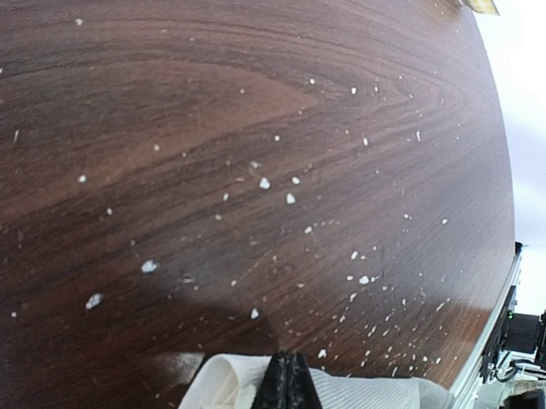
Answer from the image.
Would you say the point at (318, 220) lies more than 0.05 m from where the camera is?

Yes

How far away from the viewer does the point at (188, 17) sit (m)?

0.085 m

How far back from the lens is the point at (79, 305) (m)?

0.065 m

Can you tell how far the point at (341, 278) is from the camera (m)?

0.123 m

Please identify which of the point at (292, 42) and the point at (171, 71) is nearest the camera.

The point at (171, 71)

